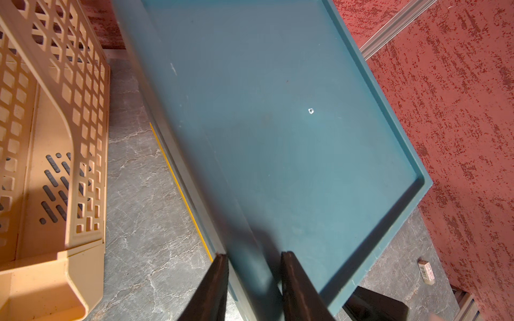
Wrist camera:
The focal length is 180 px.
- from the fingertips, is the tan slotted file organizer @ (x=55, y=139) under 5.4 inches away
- No
